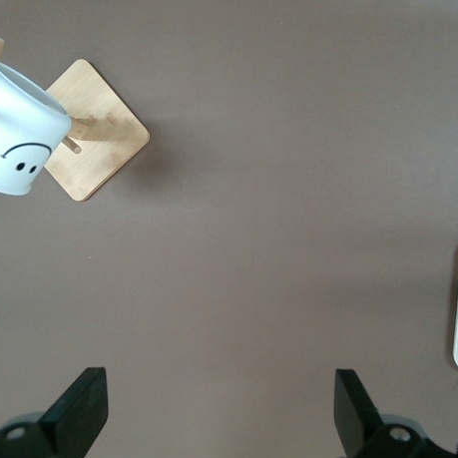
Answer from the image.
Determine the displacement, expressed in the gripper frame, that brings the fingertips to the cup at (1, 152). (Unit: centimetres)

19.8 to the left, 12.5 up, 17.4 forward

